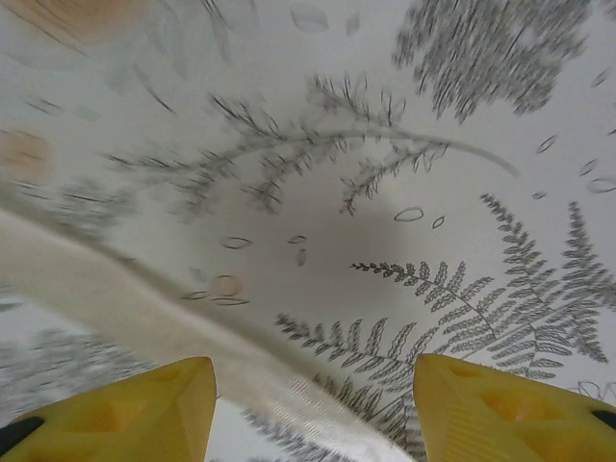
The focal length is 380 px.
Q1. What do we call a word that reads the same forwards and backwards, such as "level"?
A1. It is called a palindrome.

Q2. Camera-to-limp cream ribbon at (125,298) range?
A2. 11 centimeters.

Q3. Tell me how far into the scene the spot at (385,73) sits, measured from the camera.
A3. It's roughly 10 centimeters from the lens.

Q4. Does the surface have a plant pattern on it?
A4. Yes, it does

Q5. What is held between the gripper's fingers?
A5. Nothing

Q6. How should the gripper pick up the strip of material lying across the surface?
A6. Pinch it gently across its narrow width

